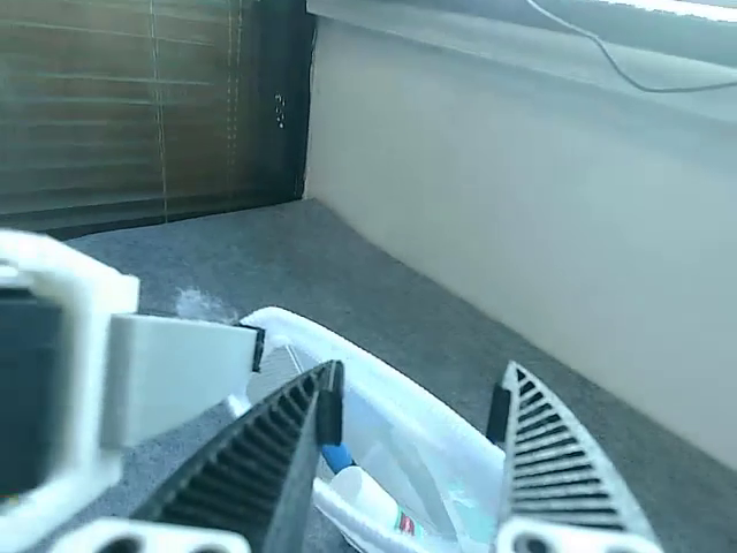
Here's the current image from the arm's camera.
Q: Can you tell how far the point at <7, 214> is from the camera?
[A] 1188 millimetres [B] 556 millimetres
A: [B]
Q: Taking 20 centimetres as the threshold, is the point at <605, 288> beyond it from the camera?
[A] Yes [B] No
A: [A]
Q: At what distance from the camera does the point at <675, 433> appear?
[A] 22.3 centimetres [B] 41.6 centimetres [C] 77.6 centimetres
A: [B]
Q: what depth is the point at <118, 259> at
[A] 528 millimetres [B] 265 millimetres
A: [A]
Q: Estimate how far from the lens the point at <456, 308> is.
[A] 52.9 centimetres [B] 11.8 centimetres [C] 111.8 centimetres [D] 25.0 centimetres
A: [A]
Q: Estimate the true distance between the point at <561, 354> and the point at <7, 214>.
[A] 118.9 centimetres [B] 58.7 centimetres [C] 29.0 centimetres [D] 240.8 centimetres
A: [B]
